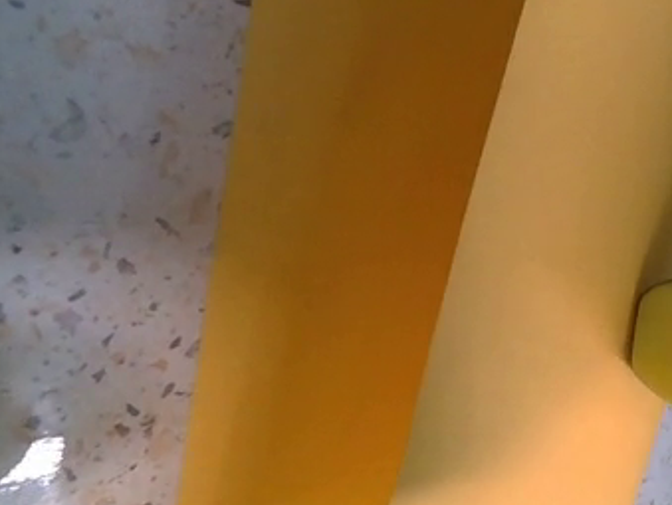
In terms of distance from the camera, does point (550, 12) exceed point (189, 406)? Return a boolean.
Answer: false
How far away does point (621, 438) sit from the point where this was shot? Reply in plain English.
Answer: 12.4 cm or so.
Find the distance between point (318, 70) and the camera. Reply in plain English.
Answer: The camera is 11.6 cm from point (318, 70).
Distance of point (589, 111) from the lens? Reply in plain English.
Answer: The camera is 10.1 cm from point (589, 111).
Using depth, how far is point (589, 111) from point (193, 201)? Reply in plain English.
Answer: approx 5.5 cm
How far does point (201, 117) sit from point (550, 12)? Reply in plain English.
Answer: Just about 4.7 cm.
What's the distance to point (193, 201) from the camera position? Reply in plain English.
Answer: Around 11.0 cm.
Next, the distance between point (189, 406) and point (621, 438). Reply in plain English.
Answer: I get 7.1 cm.
